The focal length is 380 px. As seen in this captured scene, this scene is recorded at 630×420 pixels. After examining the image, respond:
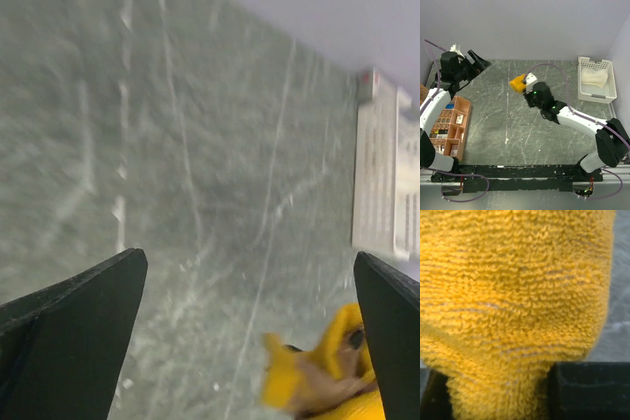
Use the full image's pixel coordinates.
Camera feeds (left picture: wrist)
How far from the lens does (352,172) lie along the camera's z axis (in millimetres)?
654

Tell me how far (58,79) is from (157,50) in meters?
0.114

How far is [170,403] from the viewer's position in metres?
0.394

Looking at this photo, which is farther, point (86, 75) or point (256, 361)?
point (256, 361)

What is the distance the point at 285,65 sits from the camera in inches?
21.83

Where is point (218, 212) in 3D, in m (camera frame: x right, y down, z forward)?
(0.013, 0.004, 0.454)

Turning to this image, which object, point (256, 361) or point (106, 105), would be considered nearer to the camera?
point (106, 105)

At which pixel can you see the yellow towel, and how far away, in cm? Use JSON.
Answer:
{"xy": [280, 382], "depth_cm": 19.6}

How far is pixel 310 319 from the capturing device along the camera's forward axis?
548mm

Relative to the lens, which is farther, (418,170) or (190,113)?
(418,170)

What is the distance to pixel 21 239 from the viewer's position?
1.064ft

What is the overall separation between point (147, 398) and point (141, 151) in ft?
0.804

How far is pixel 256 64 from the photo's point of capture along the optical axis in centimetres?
51.4

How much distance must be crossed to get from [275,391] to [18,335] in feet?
0.513

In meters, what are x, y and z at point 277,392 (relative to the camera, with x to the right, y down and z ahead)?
(0.036, 0.097, 0.196)

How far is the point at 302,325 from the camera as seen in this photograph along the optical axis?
0.535 m

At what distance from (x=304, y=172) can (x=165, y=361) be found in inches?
13.07

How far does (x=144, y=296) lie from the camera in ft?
1.269
